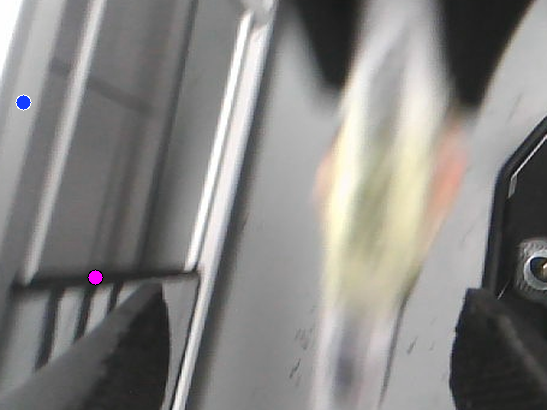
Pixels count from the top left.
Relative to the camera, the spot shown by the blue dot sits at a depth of 32.3 centimetres.
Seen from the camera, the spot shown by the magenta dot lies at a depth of 46.5 centimetres.
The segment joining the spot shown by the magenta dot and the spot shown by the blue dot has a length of 17.9 centimetres.
